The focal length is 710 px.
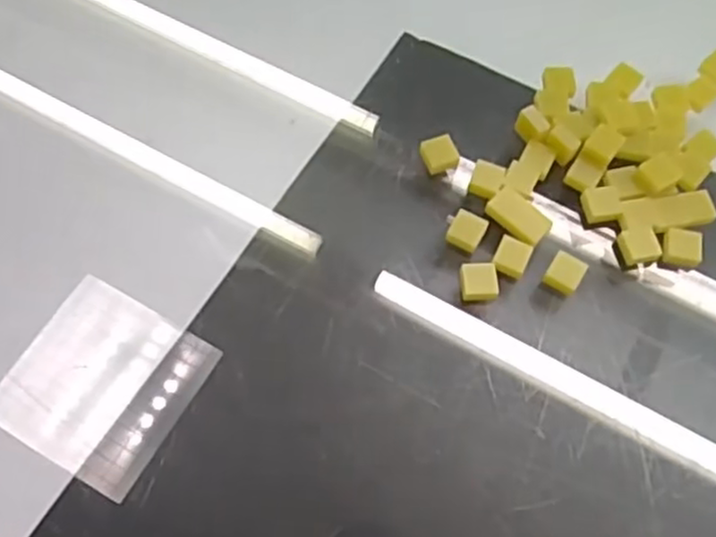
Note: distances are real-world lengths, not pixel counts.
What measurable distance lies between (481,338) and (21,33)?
958mm

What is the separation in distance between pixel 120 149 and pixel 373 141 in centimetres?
36.3

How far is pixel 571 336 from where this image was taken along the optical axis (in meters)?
1.029

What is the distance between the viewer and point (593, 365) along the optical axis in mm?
1016

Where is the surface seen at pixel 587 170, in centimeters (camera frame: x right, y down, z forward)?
(7.7, -3.3, 23.8)

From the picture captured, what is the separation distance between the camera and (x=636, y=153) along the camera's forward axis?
0.243 meters

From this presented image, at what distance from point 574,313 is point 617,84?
82.0 cm

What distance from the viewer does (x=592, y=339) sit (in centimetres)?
101.9

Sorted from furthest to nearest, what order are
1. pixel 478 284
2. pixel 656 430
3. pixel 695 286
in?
pixel 695 286
pixel 656 430
pixel 478 284

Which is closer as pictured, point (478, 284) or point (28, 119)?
point (478, 284)

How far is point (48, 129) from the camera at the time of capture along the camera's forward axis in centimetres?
100.3

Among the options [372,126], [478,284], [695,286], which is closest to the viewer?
[478,284]

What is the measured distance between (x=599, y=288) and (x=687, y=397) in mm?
186

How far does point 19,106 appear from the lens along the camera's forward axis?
100.9 cm

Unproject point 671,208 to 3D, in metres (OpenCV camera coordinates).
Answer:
(0.102, -0.019, 0.230)

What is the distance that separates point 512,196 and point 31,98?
0.981m

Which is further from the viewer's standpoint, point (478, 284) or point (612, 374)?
point (612, 374)

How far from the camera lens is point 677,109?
0.248 m

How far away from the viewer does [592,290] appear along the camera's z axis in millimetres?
1024

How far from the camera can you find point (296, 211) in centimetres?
101.7

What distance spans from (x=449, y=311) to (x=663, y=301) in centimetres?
30.0

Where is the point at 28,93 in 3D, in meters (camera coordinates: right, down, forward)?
(-0.480, -0.255, 1.033)

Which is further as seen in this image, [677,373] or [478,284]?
[677,373]
